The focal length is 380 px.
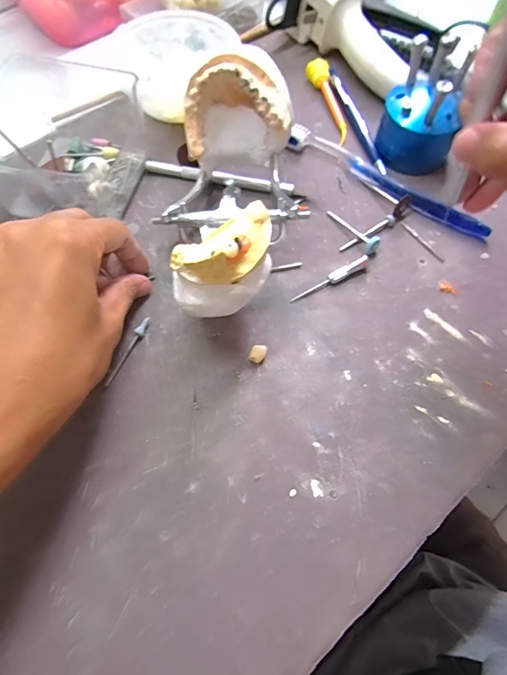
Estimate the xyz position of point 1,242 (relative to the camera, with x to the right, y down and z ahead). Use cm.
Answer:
(-11.6, -4.3, 17.6)

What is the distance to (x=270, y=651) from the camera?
186mm

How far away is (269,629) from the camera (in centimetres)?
18.9

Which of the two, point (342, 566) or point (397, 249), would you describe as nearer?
point (342, 566)

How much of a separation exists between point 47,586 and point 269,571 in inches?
4.43

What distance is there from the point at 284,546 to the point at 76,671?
0.11 meters

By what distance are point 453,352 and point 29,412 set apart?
23.8cm

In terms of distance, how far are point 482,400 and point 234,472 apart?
0.15m

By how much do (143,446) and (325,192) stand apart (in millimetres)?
225

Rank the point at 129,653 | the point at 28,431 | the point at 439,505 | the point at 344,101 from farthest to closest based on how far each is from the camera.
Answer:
the point at 344,101 > the point at 439,505 > the point at 129,653 > the point at 28,431

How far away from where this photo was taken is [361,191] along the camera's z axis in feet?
0.97

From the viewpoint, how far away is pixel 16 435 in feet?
0.51

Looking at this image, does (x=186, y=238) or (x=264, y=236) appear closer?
(x=264, y=236)

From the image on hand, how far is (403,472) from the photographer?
0.22 metres

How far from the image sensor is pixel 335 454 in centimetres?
22.1

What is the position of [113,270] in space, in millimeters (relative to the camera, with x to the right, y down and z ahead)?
(-92, -44, 251)

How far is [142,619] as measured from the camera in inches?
7.44

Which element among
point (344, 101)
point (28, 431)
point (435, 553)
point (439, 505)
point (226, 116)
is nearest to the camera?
point (28, 431)

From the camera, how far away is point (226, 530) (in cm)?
20.5

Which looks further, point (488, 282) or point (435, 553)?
point (435, 553)

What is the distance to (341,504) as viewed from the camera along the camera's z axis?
21.1 cm

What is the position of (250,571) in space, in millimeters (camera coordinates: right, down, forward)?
(-2, 121, 198)

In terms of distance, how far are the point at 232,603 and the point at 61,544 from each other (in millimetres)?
94
